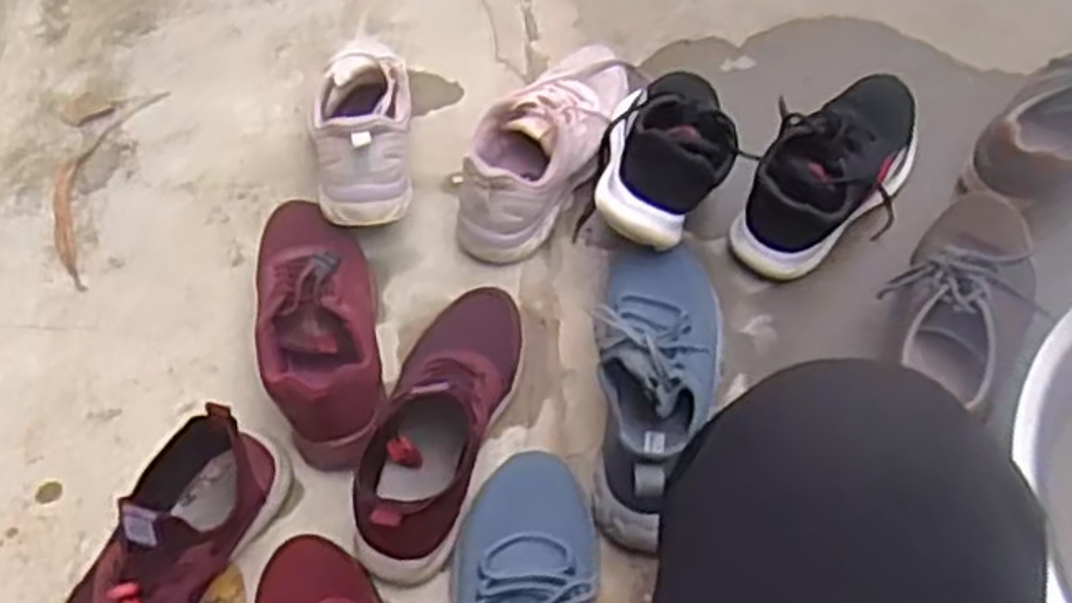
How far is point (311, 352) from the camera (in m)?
0.839
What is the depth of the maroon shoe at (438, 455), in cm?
81.9
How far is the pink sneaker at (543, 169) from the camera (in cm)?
97.9
